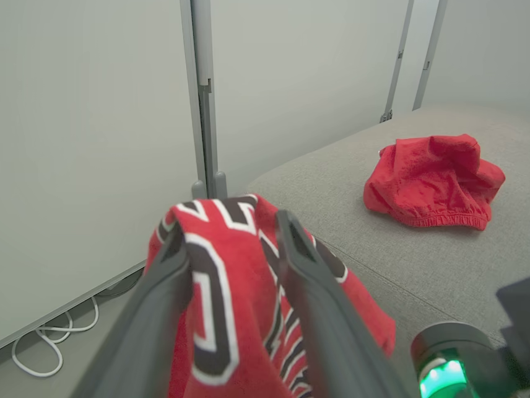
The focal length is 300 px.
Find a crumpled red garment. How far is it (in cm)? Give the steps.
Pixel: (431, 179)
Opposite edges: (370, 176), (502, 184)
Size in pixels = √((502 - 370)² + (184 - 176)²) = 132 px
Real size ≈ 18.6 cm
Depth = focal length · real size / size in pixels = 300 · 18.6 / 132 = 42.3 cm
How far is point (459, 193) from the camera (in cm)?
40.5
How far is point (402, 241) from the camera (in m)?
0.420
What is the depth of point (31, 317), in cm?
63.3
